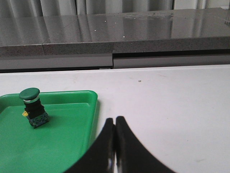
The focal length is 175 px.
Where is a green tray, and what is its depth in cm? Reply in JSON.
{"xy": [72, 144], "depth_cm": 32.8}
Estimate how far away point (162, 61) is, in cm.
59.3
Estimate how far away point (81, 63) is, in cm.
60.9
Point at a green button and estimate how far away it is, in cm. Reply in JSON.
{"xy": [32, 107], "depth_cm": 35.3}
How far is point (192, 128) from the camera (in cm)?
34.6
